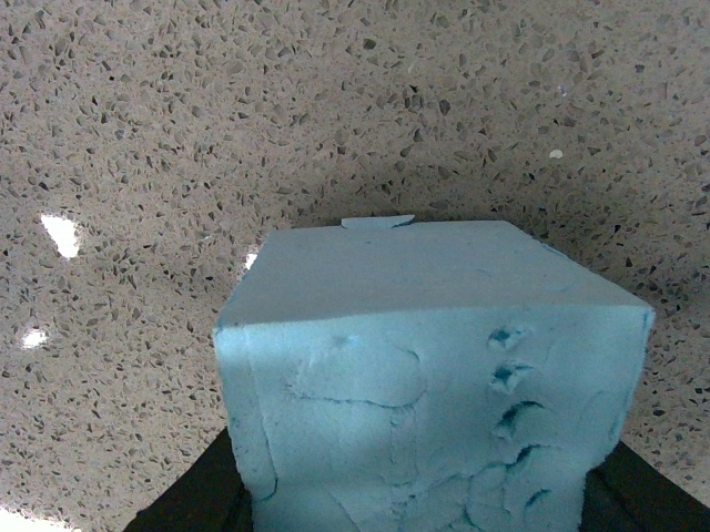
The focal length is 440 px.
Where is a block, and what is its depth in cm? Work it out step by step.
Position in the image: (433, 376)
Endpoints: (220, 374), (639, 374)
Span in the image = 639 - 220 = 419 px
Physical span ~ 5.8 cm
Distance from the camera = focal length * physical span / span in the image = 440 * 5.8 / 419 = 6.1 cm
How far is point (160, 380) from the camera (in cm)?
13.0
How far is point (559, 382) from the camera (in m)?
0.061
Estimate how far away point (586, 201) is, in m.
0.105
